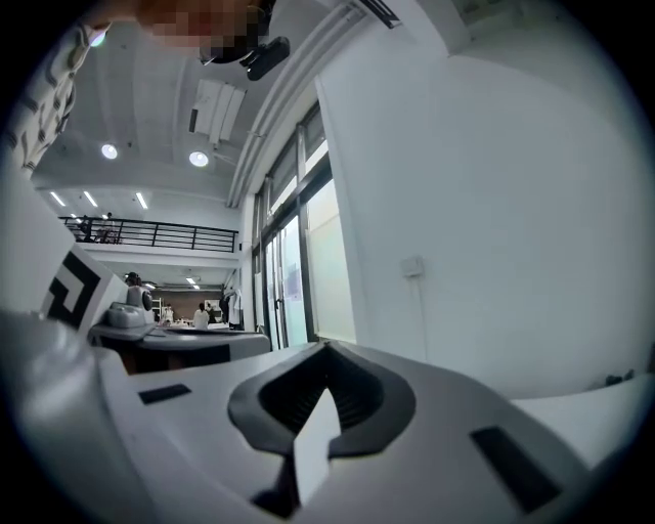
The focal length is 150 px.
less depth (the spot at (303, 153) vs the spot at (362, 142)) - The spot at (362, 142).
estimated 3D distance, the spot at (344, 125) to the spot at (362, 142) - 381 mm.
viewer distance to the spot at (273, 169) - 3420 mm.
